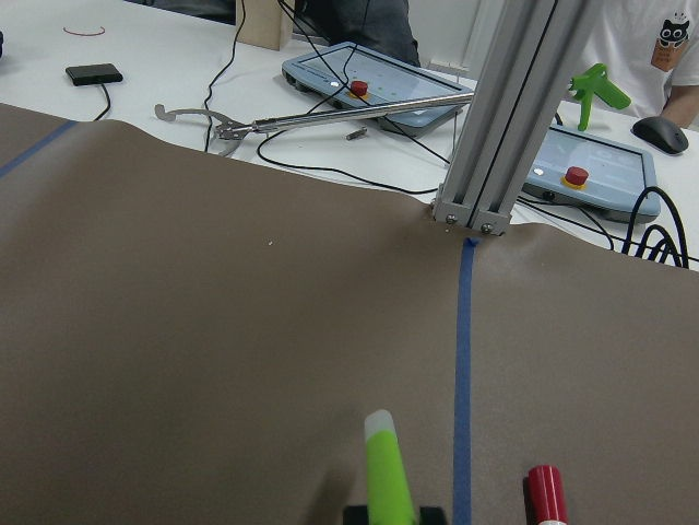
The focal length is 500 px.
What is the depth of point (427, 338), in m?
0.36
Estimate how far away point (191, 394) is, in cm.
29.5
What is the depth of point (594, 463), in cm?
30.5
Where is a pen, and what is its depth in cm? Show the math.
Pixel: (544, 476)
Edges: (531, 498), (562, 493)
Size in pixels = √((562 - 531)² + (498 - 493)²) = 31 px
Actual size ≈ 1.7 cm
Distance from the camera = focal length · actual size / size in pixels = 500 · 1.7 / 31 = 27.4 cm
